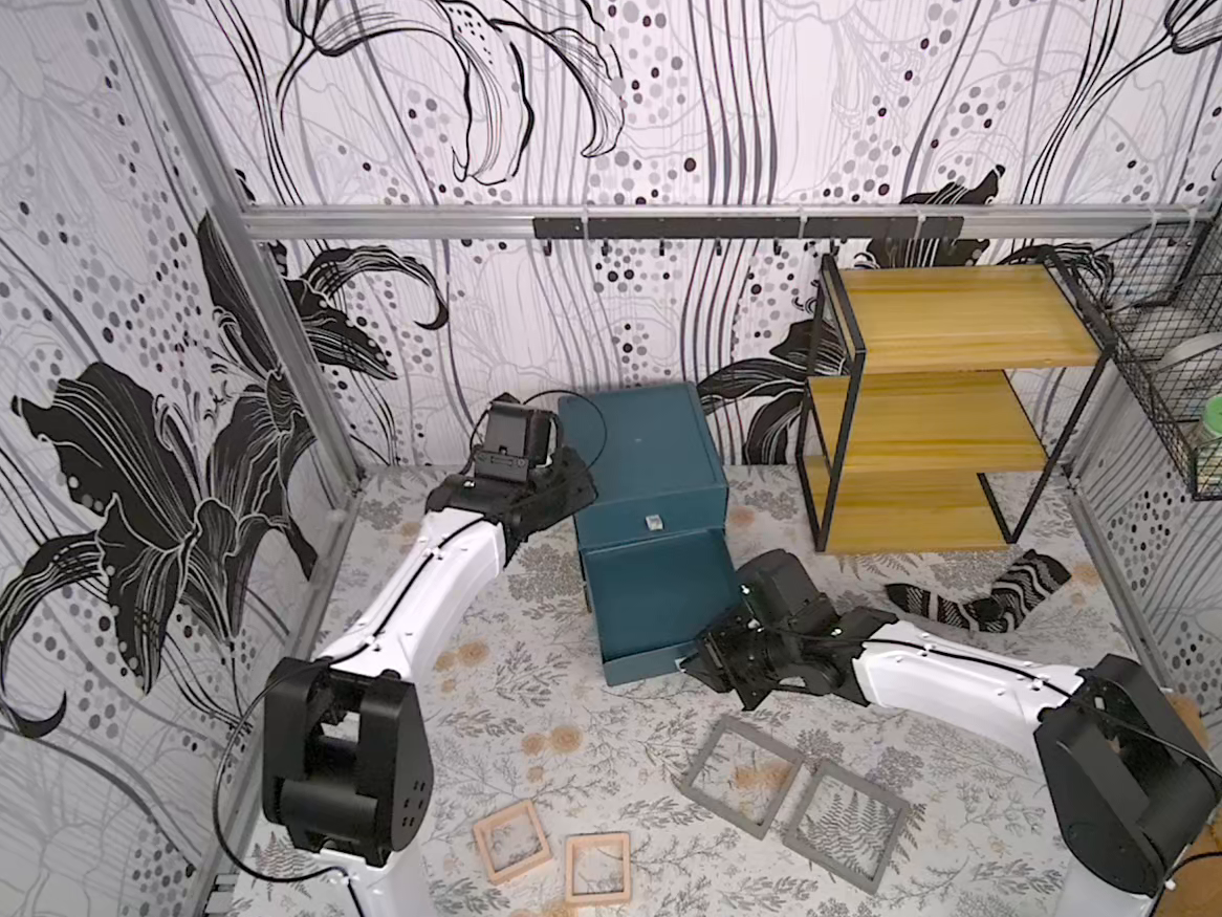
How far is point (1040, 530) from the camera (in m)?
1.154
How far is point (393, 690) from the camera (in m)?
0.491
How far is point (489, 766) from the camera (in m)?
0.926
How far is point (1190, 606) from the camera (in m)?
1.019
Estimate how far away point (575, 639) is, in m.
1.037
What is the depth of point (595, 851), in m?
0.860
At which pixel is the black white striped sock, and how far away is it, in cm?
(1035, 573), 107.5 cm
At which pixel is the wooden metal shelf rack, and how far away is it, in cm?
(941, 405), 108.1 cm
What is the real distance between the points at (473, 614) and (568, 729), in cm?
22.6
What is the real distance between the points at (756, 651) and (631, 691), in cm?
26.4
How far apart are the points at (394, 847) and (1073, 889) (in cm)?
49.6
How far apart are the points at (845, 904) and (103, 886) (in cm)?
75.2
